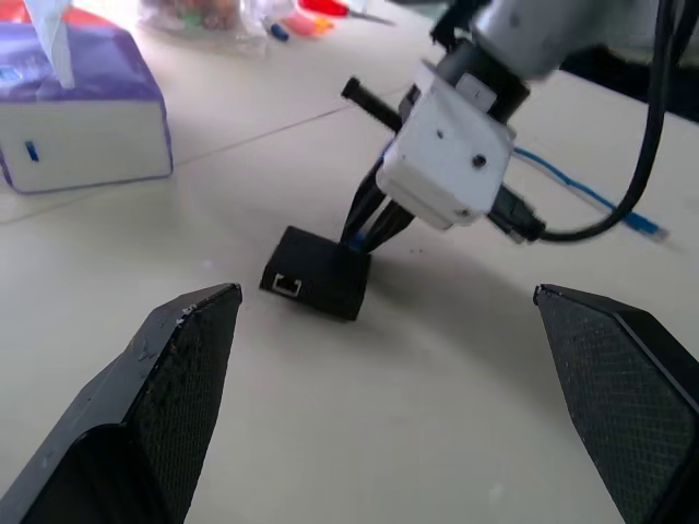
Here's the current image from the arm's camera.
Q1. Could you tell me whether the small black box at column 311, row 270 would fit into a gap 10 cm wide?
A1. yes

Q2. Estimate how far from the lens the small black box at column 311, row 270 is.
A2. About 23.4 cm.

